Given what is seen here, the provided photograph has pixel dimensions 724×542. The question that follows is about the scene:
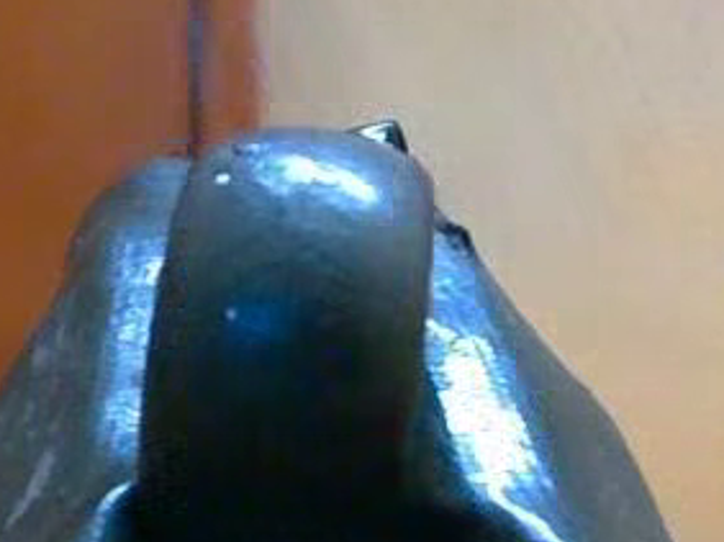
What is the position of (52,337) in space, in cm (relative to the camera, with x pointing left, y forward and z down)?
(2.1, 7.0, 0.5)

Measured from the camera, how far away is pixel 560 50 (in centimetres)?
59.1

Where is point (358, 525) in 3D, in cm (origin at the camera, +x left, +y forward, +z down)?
(0.0, 6.4, 1.4)

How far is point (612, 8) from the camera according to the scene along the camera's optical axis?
1.931 ft

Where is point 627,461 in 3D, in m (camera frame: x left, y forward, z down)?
(-0.016, 0.072, 0.012)

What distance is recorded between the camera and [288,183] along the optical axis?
2.42 inches

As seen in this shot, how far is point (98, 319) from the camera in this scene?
69 millimetres

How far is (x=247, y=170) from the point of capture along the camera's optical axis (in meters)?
0.062

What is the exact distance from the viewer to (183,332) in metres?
0.060

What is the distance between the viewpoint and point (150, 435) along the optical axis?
0.061 metres

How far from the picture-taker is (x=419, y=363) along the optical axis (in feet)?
0.214

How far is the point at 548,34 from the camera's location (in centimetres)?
59.0
